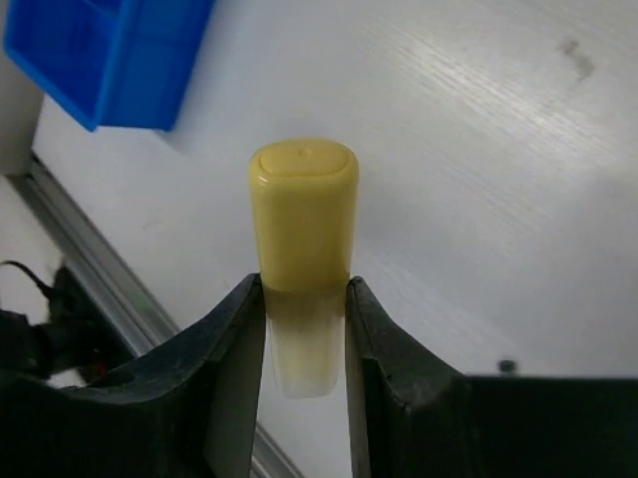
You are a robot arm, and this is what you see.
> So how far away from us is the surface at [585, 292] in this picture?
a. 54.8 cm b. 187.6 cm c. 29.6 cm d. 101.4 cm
c
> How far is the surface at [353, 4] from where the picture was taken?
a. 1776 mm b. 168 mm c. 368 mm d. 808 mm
c
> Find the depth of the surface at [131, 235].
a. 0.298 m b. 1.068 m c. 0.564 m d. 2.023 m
c
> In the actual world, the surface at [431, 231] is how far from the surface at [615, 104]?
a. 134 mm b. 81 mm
a
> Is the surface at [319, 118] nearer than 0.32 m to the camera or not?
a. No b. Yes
a
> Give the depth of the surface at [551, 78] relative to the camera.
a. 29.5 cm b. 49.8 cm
a
